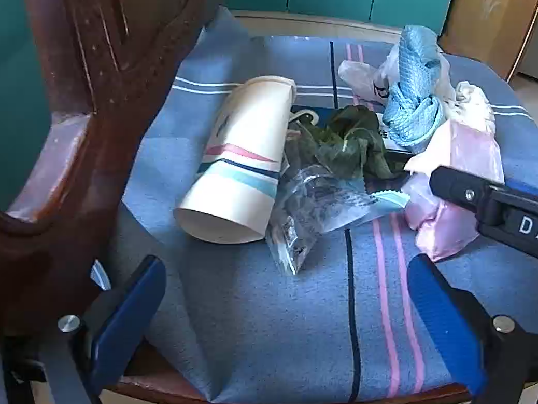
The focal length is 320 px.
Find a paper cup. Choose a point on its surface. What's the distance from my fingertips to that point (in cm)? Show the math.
Where the fingertips would meet: pixel (284, 254), depth ≈ 13.1 cm
Paper cup: pixel (241, 159), depth ≈ 15.9 cm
Forward = object depth - fingertip depth = 15.9 - 13.1 = 2.8 cm
Right of the fingertips ≈ -2.2 cm
Down from the fingertips ≈ -4.1 cm
Total distance = √(forward² + right² + down²) = √(2.8² + (-2.2)² + (-4.1)²) = 5.4 cm
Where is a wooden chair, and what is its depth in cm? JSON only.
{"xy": [55, 44], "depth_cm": 10.5}
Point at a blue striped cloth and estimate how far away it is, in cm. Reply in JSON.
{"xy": [298, 314], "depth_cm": 16.3}
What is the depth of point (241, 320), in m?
0.16
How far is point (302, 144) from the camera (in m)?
0.18
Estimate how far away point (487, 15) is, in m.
1.05
